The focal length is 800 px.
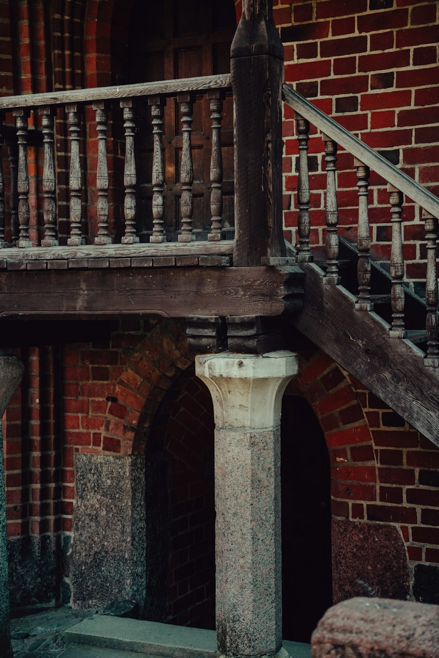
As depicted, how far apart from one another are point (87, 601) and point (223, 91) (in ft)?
13.0

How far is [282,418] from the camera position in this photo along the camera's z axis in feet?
23.4

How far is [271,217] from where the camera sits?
3.92 m

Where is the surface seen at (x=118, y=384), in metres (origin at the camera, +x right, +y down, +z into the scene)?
(-0.75, 0.41, 5.98)

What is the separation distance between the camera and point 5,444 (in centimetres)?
602

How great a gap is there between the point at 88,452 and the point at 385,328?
301 centimetres

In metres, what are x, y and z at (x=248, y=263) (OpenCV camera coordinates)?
(0.14, -0.32, 3.97)

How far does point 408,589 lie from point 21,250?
10.2 ft

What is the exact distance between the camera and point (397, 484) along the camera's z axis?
5.00 metres

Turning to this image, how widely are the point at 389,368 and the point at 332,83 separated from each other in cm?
208

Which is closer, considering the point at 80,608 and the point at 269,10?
the point at 269,10

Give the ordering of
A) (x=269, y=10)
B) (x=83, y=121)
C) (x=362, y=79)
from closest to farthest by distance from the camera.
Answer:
(x=269, y=10), (x=362, y=79), (x=83, y=121)

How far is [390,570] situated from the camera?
5.02 m

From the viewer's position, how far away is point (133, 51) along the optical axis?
607cm

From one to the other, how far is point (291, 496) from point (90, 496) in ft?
6.81

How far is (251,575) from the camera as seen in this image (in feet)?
13.2

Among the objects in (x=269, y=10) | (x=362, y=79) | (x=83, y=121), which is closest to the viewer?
(x=269, y=10)

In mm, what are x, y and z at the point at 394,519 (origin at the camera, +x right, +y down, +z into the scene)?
(1099, 1195, 5020)

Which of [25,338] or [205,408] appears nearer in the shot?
[25,338]

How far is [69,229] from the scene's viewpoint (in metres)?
6.04

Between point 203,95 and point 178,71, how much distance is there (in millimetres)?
309

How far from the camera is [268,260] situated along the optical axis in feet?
12.7

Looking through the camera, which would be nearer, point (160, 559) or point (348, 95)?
point (348, 95)
